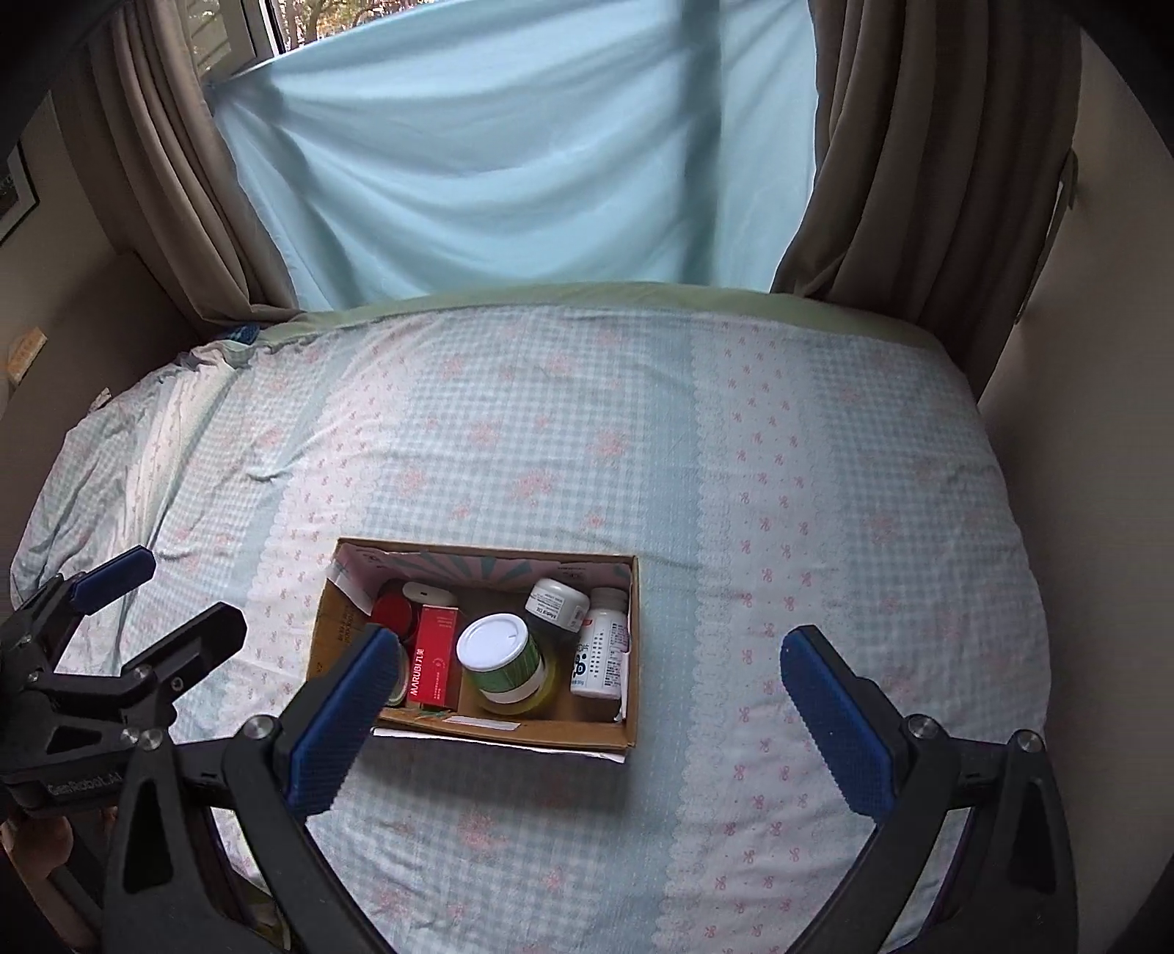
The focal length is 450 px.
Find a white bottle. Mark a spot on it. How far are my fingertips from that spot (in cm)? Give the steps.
Where the fingertips would meet: pixel (592, 627), depth ≈ 12.9 cm
White bottle: pixel (602, 652), depth ≈ 39.8 cm
Ahead = object depth − fingertip depth = 39.8 − 12.9 = 26.9 cm
Right of the fingertips ≈ 1.2 cm
Down from the fingertips ≈ 10.0 cm
Distance = √(ahead² + right² + down²) = √(26.9² + 1.2² + 10.0²) = 28.7 cm
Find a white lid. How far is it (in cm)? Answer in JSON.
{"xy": [557, 605], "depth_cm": 39.3}
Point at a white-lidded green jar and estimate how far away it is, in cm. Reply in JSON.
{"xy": [501, 658], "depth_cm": 36.2}
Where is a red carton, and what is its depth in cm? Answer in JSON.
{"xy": [434, 654], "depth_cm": 41.7}
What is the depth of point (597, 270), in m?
0.930
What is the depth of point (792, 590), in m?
0.450
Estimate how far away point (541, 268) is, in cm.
93.9
